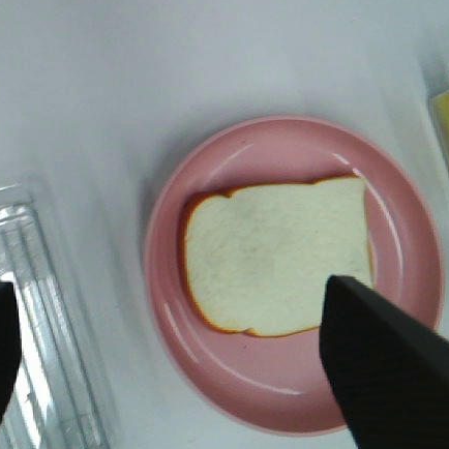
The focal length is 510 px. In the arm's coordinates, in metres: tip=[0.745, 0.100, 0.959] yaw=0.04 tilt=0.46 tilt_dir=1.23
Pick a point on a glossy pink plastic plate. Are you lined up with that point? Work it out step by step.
Glossy pink plastic plate: at (268, 381)
Spot straight below the gripper: (99, 248)
Gap right in the picture ≈ 0.118 m
Gap up in the picture ≈ -0.090 m
Picture right, in the arm's axes = (cos(yaw), sin(yaw)) = (cos(0.04), sin(0.04)) = (0.999, 0.040)
Picture up, in the arm's axes = (-sin(yaw), cos(yaw)) = (-0.040, 0.999)
Move = gap right × picture right + gap up × picture up = 0.118 × (0.999, 0.040) + (-0.090) × (-0.040, 0.999) = (0.121, -0.085) m
Target = tip + move = (0.745, 0.100) + (0.121, -0.085) = (0.866, 0.015) m
Distance to move = √(0.121² + (-0.085)²) = 0.148 m
Lined up (within 0.02 m)? 0.148 ≥ 0.02, so no
